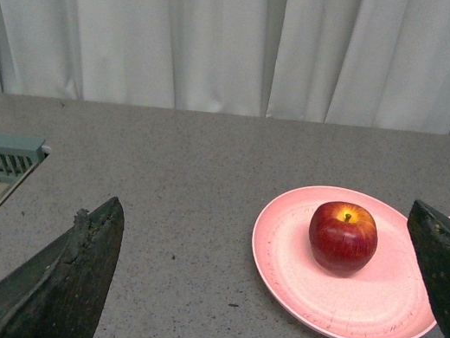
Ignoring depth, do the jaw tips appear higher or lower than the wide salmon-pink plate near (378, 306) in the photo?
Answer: higher
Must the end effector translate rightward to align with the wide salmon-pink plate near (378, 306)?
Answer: yep
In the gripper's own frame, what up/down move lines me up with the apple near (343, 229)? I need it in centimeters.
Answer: down 20.6 centimeters
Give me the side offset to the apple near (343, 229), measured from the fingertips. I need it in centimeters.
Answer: right 11.6 centimeters
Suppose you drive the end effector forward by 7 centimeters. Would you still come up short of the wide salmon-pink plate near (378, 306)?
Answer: yep
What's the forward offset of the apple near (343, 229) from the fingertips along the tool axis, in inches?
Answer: about 8.0 inches
